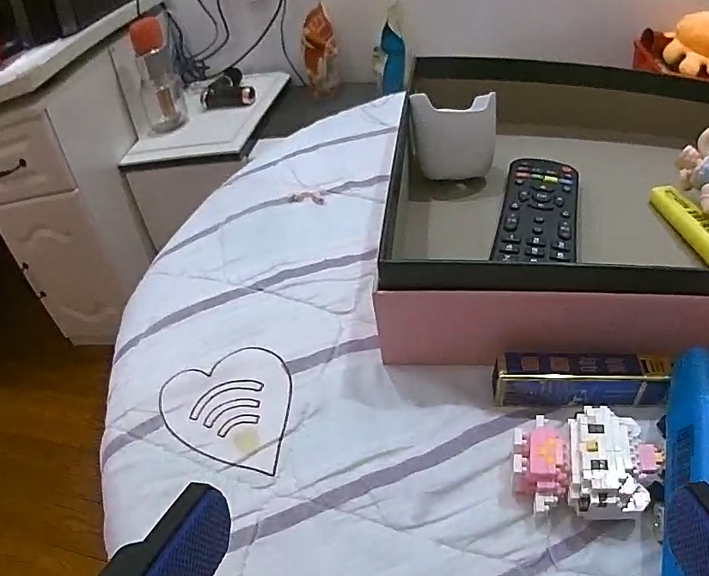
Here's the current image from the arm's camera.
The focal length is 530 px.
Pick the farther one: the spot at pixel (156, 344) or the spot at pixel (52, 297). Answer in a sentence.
Of the spot at pixel (156, 344) and the spot at pixel (52, 297), the more distant from the viewpoint is the spot at pixel (52, 297).
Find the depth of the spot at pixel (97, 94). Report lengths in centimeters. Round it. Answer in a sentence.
The camera is separated from the spot at pixel (97, 94) by 95cm.
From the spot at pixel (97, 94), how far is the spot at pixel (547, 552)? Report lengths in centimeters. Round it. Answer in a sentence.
The spot at pixel (97, 94) and the spot at pixel (547, 552) sit about 111cm from each other.
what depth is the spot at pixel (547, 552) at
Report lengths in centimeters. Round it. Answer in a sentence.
From where the picture was taken, the spot at pixel (547, 552) is about 17cm away.
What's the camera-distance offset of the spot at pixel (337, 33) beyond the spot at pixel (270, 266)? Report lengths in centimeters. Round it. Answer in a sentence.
With the spot at pixel (270, 266) set to zero depth, the spot at pixel (337, 33) sits at 88cm.
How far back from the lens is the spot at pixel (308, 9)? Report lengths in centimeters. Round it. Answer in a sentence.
The spot at pixel (308, 9) lies at roughly 115cm from the camera.
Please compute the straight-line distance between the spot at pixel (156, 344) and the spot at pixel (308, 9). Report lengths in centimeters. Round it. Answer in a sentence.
From the spot at pixel (156, 344) to the spot at pixel (308, 9) it is 112cm.
